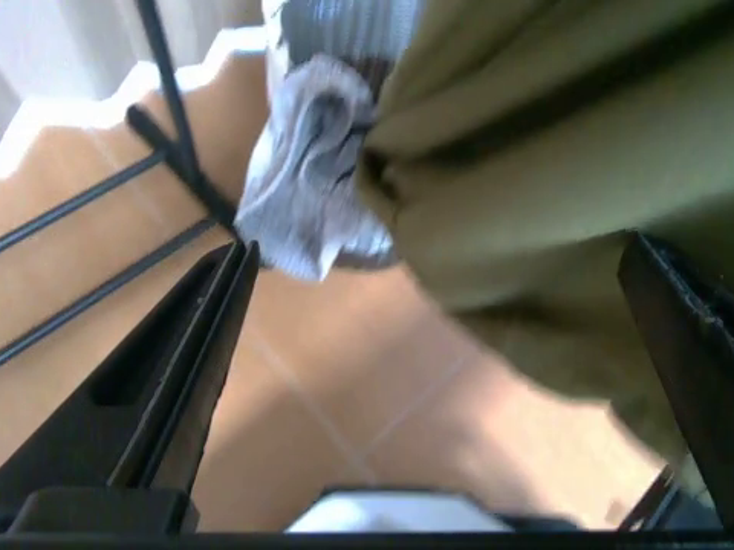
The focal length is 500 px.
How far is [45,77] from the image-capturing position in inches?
32.27

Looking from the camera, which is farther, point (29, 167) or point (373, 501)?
point (29, 167)

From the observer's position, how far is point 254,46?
1051mm

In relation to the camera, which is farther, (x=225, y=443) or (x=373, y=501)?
(x=225, y=443)

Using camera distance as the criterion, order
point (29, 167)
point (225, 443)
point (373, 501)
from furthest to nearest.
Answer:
point (29, 167) > point (225, 443) > point (373, 501)

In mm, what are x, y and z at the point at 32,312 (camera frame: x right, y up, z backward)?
(-498, -56, -769)

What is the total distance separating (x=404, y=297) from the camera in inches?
34.23

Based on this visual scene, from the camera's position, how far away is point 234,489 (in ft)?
2.333

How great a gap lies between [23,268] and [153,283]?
191 millimetres

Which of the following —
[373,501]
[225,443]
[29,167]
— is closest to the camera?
[373,501]

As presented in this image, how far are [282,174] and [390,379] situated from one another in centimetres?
47.4

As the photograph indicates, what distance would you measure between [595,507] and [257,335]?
607 millimetres

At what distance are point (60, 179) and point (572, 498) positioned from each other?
99.7 cm

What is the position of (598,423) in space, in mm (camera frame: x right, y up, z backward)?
(395, -255, -826)

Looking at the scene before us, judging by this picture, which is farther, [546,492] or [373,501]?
[546,492]

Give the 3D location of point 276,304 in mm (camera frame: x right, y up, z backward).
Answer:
(-149, -48, -826)

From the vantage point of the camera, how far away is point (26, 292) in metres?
0.780

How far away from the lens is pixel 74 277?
0.800 m

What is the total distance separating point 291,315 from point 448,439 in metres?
0.322

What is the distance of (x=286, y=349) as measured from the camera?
801 mm

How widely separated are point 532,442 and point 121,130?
35.34 inches

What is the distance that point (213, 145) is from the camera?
3.130 ft

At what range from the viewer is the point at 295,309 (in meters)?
0.828
